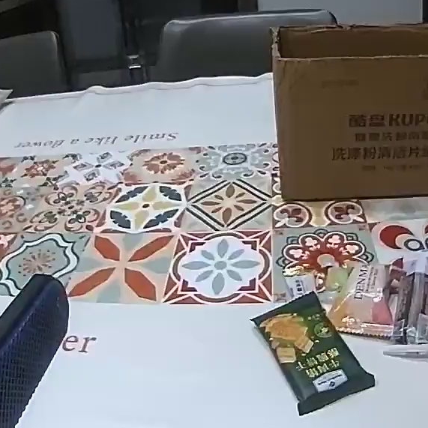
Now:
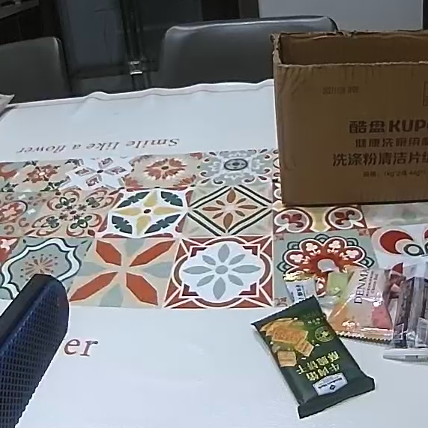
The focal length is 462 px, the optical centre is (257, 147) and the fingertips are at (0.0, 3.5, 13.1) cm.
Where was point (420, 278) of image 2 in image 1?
[421, 273]
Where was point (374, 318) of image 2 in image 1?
[374, 314]
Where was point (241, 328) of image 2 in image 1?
[240, 324]
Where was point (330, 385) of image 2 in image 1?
[330, 382]
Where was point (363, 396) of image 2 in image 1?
[363, 392]
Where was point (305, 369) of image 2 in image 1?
[304, 366]
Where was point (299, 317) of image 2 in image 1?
[298, 313]
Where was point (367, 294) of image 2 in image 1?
[367, 290]
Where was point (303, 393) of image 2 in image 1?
[302, 389]
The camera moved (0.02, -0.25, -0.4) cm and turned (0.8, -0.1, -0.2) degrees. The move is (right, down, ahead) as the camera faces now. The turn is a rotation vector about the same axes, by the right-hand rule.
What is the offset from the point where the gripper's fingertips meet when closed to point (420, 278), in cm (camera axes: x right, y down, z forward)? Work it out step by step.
Match in image 1: (421, 273)
Lens distortion: too large to triangulate
Depth by eye ≈ 33.8 cm
Right of the camera ≈ 12.9 cm
Down from the camera ≈ 10.4 cm
Offset = (right, down, depth) - fingertips = (12.9, 10.4, 33.8) - (0.0, 3.5, 13.1) = (12.9, 6.9, 20.7) cm
Between the fingers? no
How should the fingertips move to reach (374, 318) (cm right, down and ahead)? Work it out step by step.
Match in image 1: (374, 314)
Lens distortion: too large to triangulate
Depth by eye ≈ 31.0 cm
Right of the camera ≈ 8.4 cm
Down from the camera ≈ 12.4 cm
Offset = (right, down, depth) - fingertips = (8.4, 12.4, 31.0) - (0.0, 3.5, 13.1) = (8.4, 8.9, 17.9) cm
Between the fingers? no
